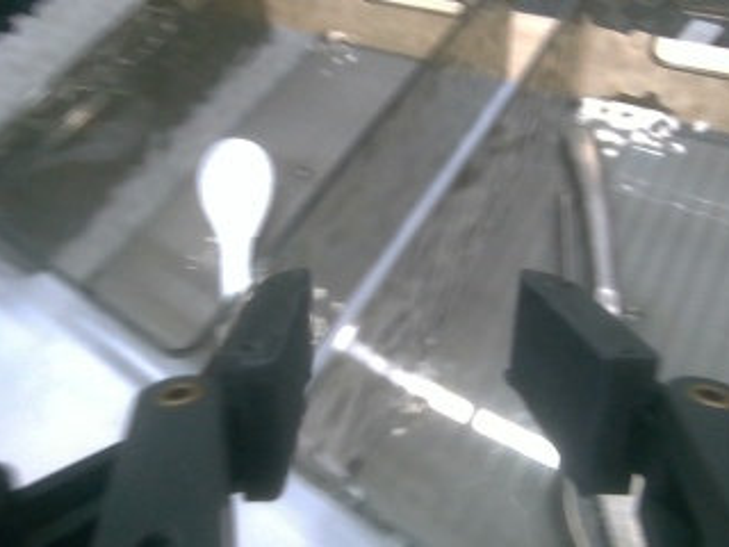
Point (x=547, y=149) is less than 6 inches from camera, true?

No

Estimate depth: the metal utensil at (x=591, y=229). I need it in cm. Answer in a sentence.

The metal utensil at (x=591, y=229) appears at a camera distance of 24.1 centimeters.

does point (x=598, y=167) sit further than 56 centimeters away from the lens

No

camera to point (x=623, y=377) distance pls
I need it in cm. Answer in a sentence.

The z-distance from the camera to point (x=623, y=377) is 6.7 centimeters.

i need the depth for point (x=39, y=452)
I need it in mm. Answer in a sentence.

Relative to the camera, point (x=39, y=452) sits at a depth of 243 millimeters.

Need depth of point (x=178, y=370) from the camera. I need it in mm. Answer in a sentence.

Measured from the camera, point (x=178, y=370) is 250 millimeters away.

